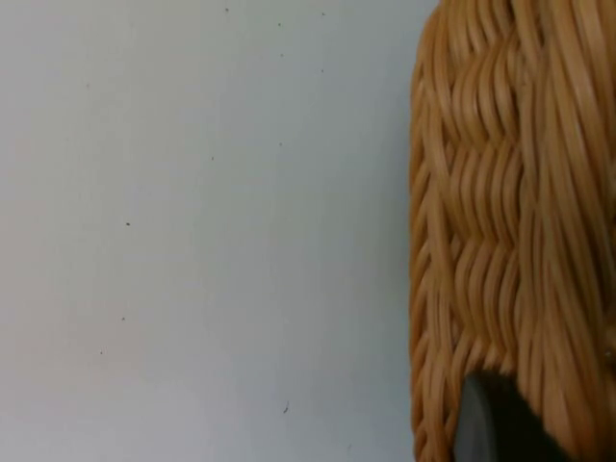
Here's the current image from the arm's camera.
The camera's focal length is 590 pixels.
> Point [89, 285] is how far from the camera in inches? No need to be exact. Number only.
8
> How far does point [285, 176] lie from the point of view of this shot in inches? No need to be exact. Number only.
10
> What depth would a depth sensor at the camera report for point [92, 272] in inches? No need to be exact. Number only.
8
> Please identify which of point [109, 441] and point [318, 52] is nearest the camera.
point [109, 441]
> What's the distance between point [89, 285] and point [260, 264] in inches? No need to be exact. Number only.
3
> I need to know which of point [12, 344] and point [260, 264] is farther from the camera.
point [260, 264]
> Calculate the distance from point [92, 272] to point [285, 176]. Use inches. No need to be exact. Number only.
3
